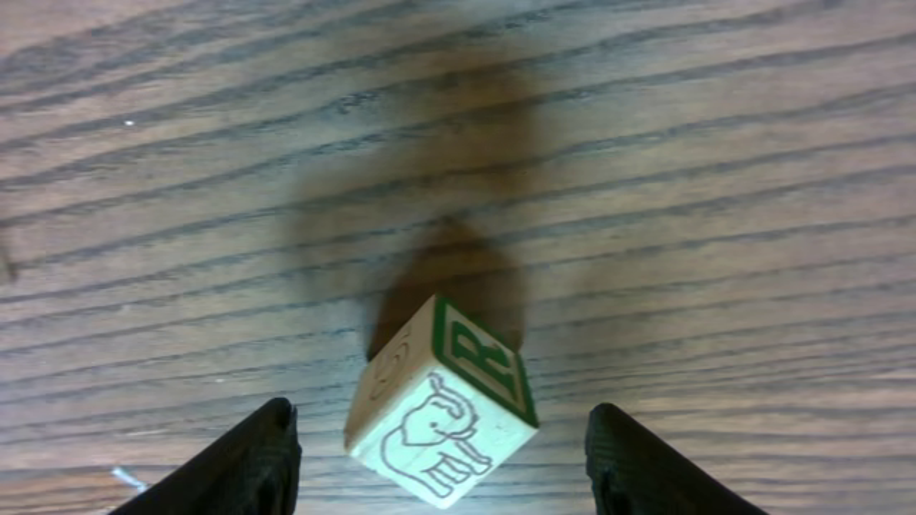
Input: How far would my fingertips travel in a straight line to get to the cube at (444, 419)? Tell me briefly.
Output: Something like 0.1 inches.
